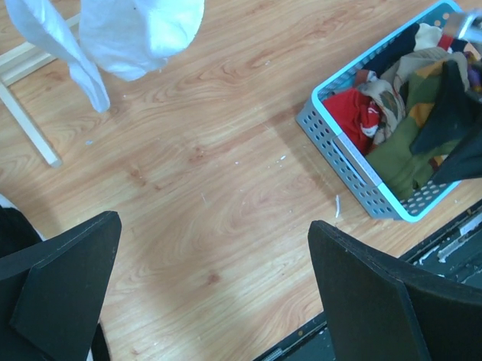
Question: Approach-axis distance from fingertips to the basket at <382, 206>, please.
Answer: 0.18 m

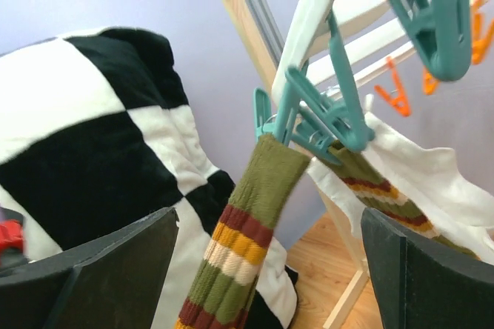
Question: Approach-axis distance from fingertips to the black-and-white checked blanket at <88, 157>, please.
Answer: 0.18 m

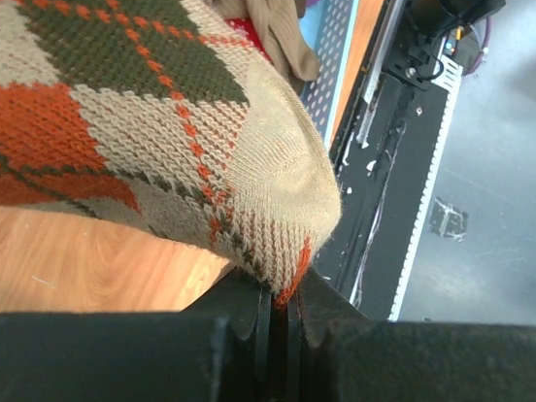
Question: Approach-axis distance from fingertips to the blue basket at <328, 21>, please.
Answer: 0.38 m

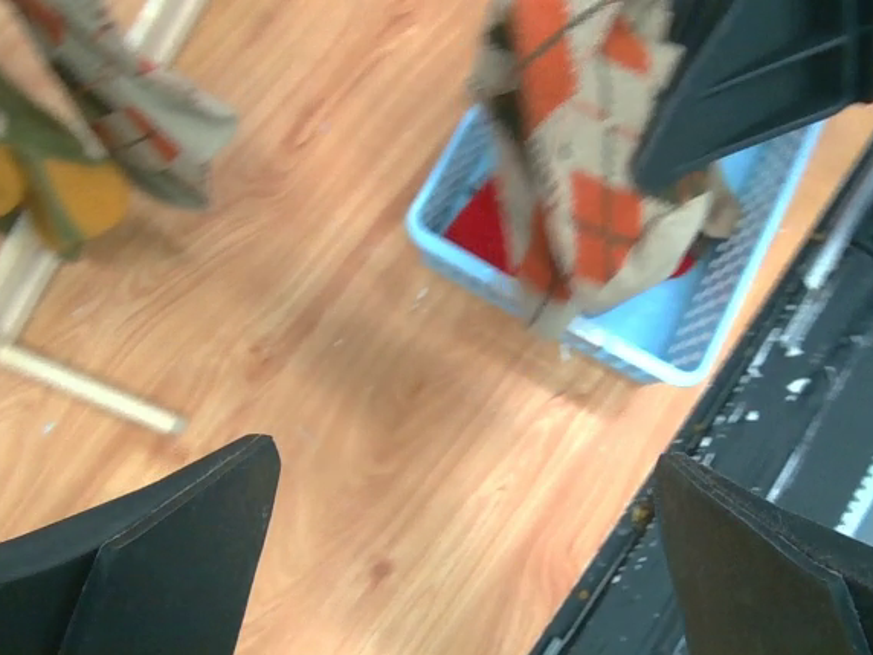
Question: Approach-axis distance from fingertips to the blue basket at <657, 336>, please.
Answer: 0.26 m

